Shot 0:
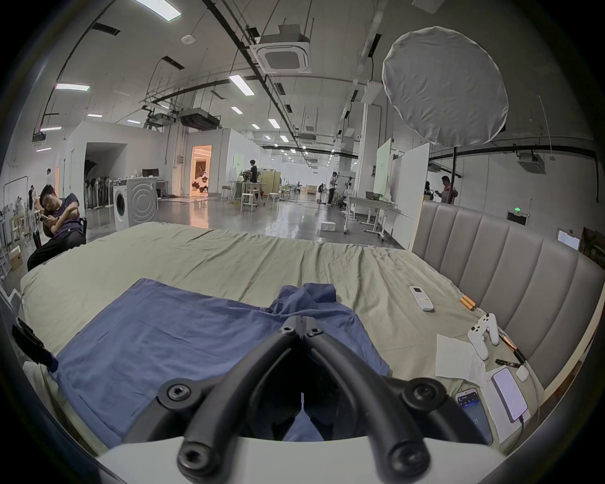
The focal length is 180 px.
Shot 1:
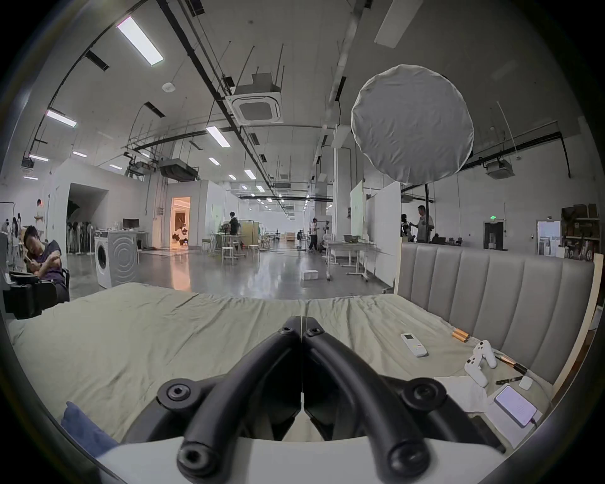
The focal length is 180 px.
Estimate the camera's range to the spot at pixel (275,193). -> 7.54 m
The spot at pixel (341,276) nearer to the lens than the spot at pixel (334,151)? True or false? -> True
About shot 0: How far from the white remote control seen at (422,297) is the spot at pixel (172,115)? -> 8.83 m
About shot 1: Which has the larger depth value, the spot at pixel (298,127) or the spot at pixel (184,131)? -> The spot at pixel (298,127)
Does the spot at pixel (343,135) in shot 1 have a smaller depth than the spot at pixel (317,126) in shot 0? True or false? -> True
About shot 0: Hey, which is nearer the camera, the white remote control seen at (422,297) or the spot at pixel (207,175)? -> The white remote control seen at (422,297)
